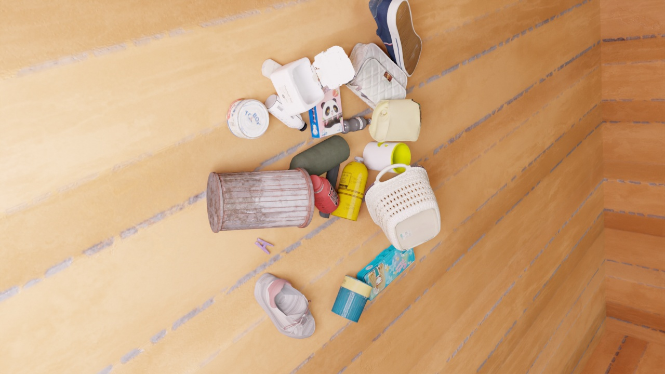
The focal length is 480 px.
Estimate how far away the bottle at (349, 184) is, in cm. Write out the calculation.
Endpoints: (361, 157), (343, 218)
Physical size ≈ 16.5 cm
Size in pixels = √((361 - 343)² + (218 - 157)²) = 64 px
Distance from the camera = focal length · physical size / size in pixels = 480 · 16.5 / 64 = 123.8 cm
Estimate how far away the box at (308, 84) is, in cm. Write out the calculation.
Endpoints: (275, 92), (344, 51)
Physical size ≈ 18.0 cm
Size in pixels = √((344 - 275)² + (92 - 51)²) = 80 px
Distance from the camera = focal length · physical size / size in pixels = 480 · 18.0 / 80 = 108.0 cm
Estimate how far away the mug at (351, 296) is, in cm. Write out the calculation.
Endpoints: (360, 280), (342, 317)
Physical size ≈ 11.3 cm
Size in pixels = √((360 - 342)² + (317 - 280)²) = 41 px
Distance from the camera = focal length · physical size / size in pixels = 480 · 11.3 / 41 = 132.3 cm
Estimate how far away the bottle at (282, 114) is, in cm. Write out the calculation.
Endpoints: (267, 98), (305, 130)
Physical size ≈ 11.4 cm
Size in pixels = √((305 - 267)² + (130 - 98)²) = 50 px
Distance from the camera = focal length · physical size / size in pixels = 480 · 11.4 / 50 = 109.4 cm
